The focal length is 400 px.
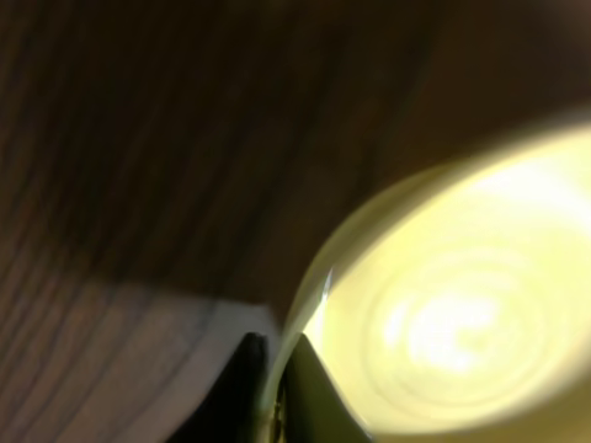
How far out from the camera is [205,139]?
0.10 m

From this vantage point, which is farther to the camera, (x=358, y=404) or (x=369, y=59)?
(x=358, y=404)

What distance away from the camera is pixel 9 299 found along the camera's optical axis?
10.6 centimetres

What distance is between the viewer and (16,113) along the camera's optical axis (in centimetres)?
9.1

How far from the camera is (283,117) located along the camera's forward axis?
0.09m

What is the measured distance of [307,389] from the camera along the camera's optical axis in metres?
0.07

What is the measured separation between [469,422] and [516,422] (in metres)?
0.01

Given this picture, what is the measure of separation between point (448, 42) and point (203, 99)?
5.7cm

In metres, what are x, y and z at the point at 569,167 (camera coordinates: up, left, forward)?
(0.013, -0.065, 0.098)

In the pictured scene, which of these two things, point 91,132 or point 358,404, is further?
point 358,404

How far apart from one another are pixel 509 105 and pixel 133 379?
0.406 feet

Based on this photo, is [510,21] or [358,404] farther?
[358,404]

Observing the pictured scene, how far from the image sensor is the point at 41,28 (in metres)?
0.09

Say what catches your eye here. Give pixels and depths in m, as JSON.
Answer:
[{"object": "yellow bowl", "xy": [470, 295], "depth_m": 0.108}]

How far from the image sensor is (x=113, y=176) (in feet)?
0.32

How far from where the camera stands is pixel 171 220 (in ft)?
0.33

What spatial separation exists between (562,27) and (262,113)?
0.226 ft

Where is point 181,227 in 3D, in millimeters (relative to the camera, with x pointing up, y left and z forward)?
(-1, 29, 101)
